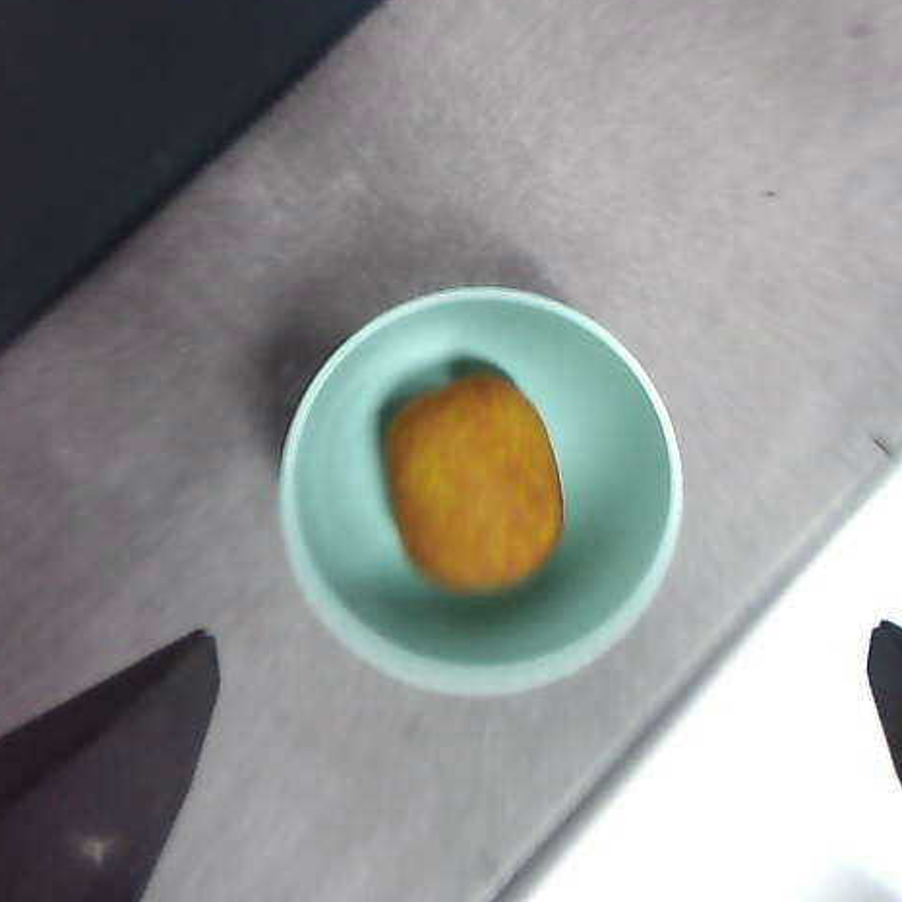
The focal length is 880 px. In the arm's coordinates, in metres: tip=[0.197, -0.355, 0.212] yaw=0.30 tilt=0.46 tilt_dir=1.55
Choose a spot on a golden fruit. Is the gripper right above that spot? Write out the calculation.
Golden fruit: pixel (473, 481)
Going straight down, the gripper lands at: (474, 570)
Offset right in the picture ≈ -0.001 m
Offset up in the picture ≈ 0.027 m
Picture right, in the arm's axes = (cos(yaw), sin(yaw)) = (cos(0.30), sin(0.30)) = (0.955, 0.296)
Picture up, in the arm's axes = (-sin(yaw), cos(yaw)) = (-0.296, 0.955)
Move = offset right * picture right + offset up * picture up = -0.001 * (0.955, 0.296) + 0.027 * (-0.296, 0.955) = (-0.009, 0.025) m
Target = tip + move = (0.197, -0.355) + (-0.009, 0.025) = (0.188, -0.330) m
Distance to move = sqrt((-0.009)^2 + 0.025^2) = 0.027 m
Lined up (within 0.02 m)? 0.027 >= 0.02, so no
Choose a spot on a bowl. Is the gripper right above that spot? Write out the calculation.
Bowl: pixel (330, 554)
Going straight down, the gripper lands at: (474, 570)
Offset right in the picture ≈ -0.044 m
Offset up in the picture ≈ 0.005 m
Picture right, in the arm's axes = (cos(yaw), sin(yaw)) = (cos(0.30), sin(0.30)) = (0.955, 0.296)
Picture up, in the arm's axes = (-sin(yaw), cos(yaw)) = (-0.296, 0.955)
Move = offset right * picture right + offset up * picture up = -0.044 * (0.955, 0.296) + 0.005 * (-0.296, 0.955) = (-0.043, -0.008) m
Target = tip + move = (0.197, -0.355) + (-0.043, -0.008) = (0.154, -0.363) m
Distance to move = sqrt((-0.043)^2 + (-0.008)^2) = 0.044 m
Lined up (within 0.02 m)? 0.044 >= 0.02, so no
